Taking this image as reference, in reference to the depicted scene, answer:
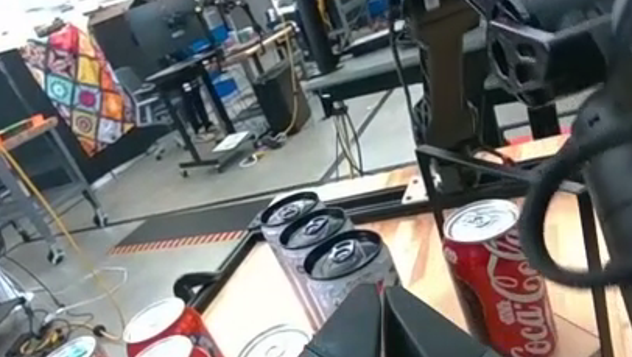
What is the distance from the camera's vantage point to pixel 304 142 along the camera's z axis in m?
4.36

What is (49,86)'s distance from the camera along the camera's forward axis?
5311 millimetres

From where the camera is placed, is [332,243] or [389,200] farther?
[389,200]

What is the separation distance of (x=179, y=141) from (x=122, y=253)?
2.42 meters

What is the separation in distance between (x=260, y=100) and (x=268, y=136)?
1.098 feet

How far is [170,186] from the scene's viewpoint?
15.302ft

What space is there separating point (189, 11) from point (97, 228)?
6.517 feet

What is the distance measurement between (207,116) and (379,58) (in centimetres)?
405.9

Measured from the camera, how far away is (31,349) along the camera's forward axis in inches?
109.37

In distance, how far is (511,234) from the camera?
0.33 meters

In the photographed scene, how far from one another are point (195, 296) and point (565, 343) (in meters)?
0.54

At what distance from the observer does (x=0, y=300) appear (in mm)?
3278

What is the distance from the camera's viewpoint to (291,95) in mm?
4772

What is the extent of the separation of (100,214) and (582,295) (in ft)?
15.30

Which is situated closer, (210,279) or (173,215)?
(210,279)

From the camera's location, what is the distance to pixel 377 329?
8.0 cm

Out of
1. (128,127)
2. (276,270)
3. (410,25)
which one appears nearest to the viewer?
(410,25)

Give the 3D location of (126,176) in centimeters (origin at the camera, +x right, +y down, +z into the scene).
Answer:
(-205.2, -0.8, 556.7)

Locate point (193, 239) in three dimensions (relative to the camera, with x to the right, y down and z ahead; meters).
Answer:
(-0.810, 0.408, 3.364)

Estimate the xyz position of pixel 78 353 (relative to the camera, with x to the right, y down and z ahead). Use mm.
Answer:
(-184, 135, 386)

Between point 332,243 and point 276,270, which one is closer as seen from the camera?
point 332,243

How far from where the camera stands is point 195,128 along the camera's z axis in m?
5.07

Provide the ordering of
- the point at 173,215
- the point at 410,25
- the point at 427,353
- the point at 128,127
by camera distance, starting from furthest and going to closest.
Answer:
the point at 128,127
the point at 173,215
the point at 410,25
the point at 427,353
